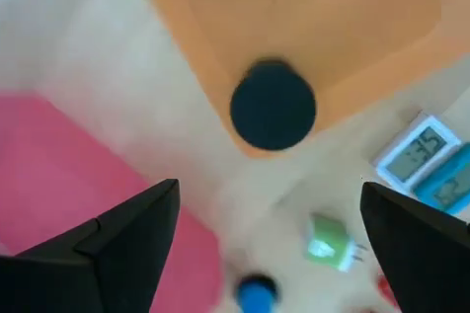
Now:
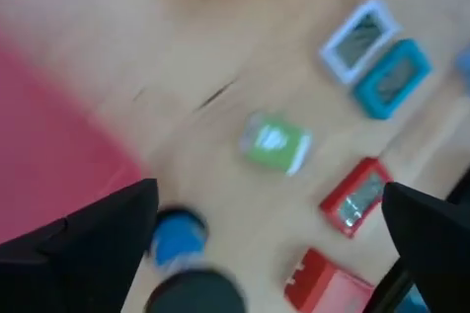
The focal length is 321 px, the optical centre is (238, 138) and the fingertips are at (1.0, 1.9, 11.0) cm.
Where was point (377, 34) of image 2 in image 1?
[437, 146]
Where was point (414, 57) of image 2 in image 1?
out of view
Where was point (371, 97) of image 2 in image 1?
[431, 201]
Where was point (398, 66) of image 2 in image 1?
[463, 173]
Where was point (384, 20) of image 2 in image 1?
[444, 134]
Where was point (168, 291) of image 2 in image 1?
out of view
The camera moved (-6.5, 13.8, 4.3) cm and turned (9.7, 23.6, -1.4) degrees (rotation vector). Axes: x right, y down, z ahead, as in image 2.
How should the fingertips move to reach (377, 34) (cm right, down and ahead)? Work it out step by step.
Same point in image 1: (437, 146)
Lens distortion: small
With the camera's turn undone = (437, 146) rotated by (-9.7, -23.6, 1.4) degrees = (285, 200)
Parallax in y = 200 - 34 = 166 px
Pixels from centre = 200 - 138 = 62 px
Depth = (focal length * move down - pixels from centre * move ahead) / parallax = (321 * 13.8 - 62 * 4.3) / 166 = (4429.8 - 266.6) / 166 = 4163.2 / 166 = 25.1 cm
Right of the camera ~ 10.9 cm
Down from the camera ~ -8.3 cm
From the fingertips = (right, down, depth) - fingertips = (10.9, -8.3, 25.1) - (1.0, 1.9, 11.0) = (9.9, -10.2, 14.1) cm
If I closed now, would that point be between the fingertips? no
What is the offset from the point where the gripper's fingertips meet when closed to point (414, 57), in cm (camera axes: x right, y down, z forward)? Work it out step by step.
Same point in image 1: out of view, so can't triangulate
Depth by eye ~ 26.2 cm
Right of the camera ~ 14.5 cm
Down from the camera ~ -6.7 cm
From the fingertips = (right, down, depth) - fingertips = (14.5, -6.7, 26.2) - (1.0, 1.9, 11.0) = (13.5, -8.6, 15.2) cm
If I closed now, would that point be between the fingertips? no
